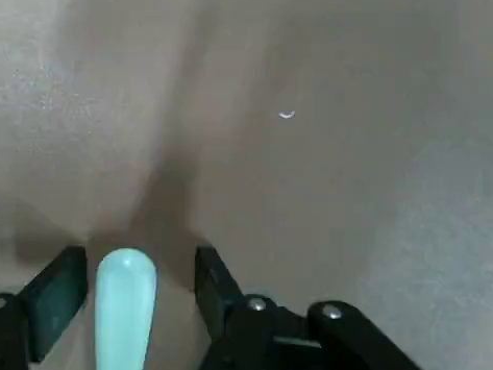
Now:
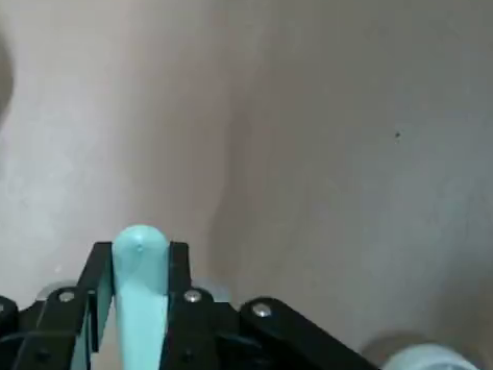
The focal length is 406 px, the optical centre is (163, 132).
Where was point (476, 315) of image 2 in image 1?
out of view
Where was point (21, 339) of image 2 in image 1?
on the gripper
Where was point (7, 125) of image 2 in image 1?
out of view
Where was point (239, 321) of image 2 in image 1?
on the gripper
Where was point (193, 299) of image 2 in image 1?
on the gripper
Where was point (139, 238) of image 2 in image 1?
moved
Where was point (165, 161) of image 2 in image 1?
out of view
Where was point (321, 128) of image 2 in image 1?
out of view
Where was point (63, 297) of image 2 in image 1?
on the gripper
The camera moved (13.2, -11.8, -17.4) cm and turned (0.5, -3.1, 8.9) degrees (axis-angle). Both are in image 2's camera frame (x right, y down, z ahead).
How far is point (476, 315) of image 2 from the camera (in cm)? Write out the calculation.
Match in image 1: out of view, so can't triangulate
Depth: about 31.4 cm
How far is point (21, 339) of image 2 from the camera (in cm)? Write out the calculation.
Match in image 1: it moves with the camera, so can't triangulate
Depth: about 8.8 cm
